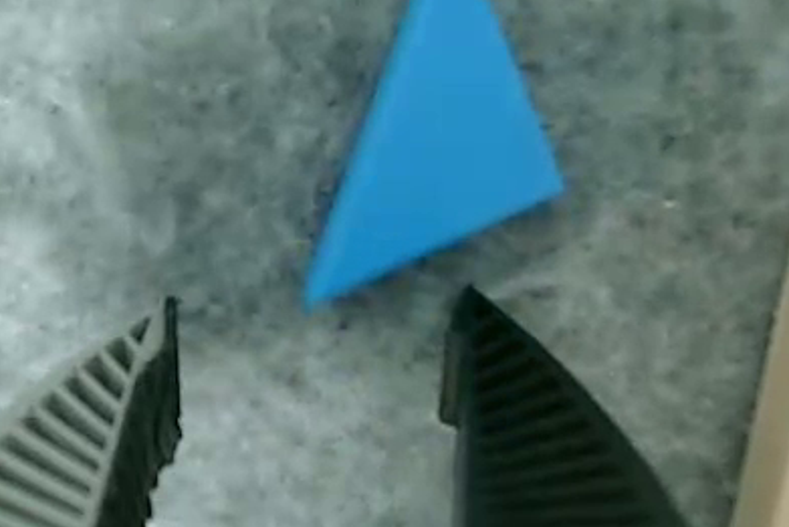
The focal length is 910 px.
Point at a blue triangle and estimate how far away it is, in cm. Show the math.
Location: (453, 156)
Edge pixels: (369, 112), (561, 186)
Apparent size = √((561 − 369)² + (186 − 112)²) = 206 px
Actual size ≈ 2.5 cm
Distance = focal length × actual size / apparent size = 910 × 2.5 / 206 = 11.0 cm
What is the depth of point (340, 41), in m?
0.112
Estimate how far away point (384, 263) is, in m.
0.111
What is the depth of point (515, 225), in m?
0.120
